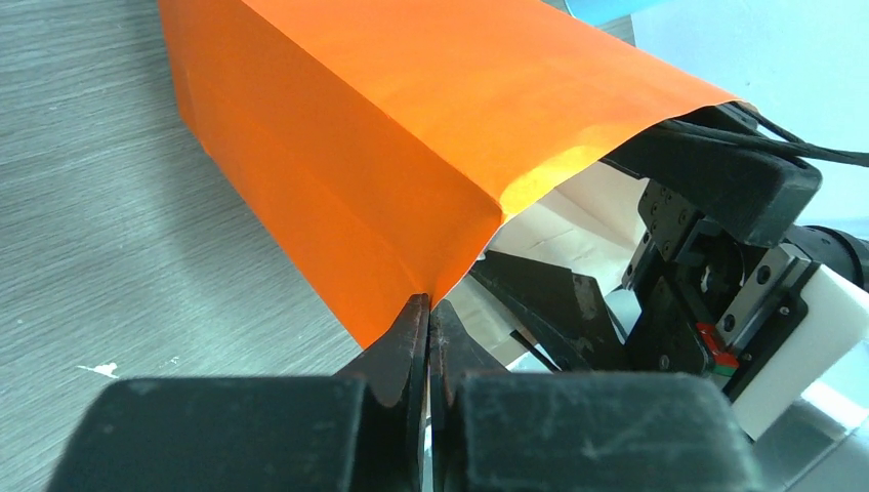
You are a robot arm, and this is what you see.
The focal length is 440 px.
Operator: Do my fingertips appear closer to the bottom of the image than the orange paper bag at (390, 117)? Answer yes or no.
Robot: yes
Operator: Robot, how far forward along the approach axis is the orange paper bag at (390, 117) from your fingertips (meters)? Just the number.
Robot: 0.024
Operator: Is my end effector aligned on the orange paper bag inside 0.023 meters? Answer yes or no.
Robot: no
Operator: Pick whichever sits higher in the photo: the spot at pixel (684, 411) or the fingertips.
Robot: the fingertips
